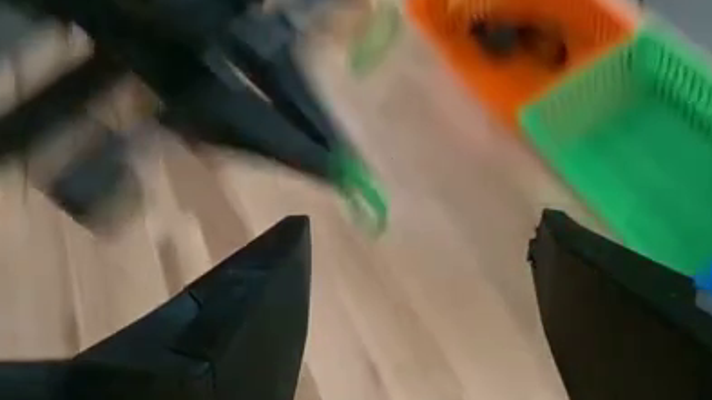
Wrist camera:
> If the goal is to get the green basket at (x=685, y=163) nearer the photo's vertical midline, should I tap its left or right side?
right
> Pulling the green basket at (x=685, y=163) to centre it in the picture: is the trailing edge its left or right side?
right
